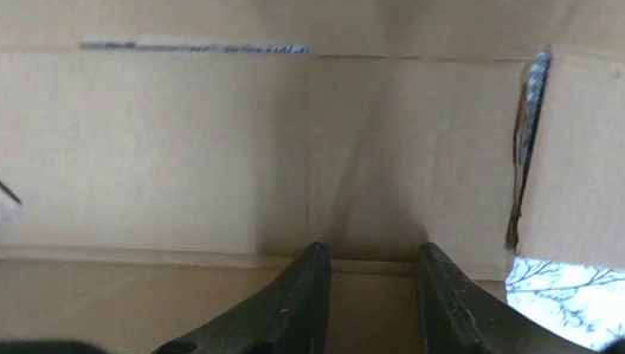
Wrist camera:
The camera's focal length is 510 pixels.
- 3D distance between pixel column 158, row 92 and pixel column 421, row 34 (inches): 3
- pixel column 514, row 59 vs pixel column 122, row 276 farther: pixel column 122, row 276
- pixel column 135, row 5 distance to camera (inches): 6
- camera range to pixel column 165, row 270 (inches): 6
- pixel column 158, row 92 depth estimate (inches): 6
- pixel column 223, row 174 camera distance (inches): 6
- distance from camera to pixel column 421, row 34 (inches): 5
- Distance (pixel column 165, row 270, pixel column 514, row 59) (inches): 5
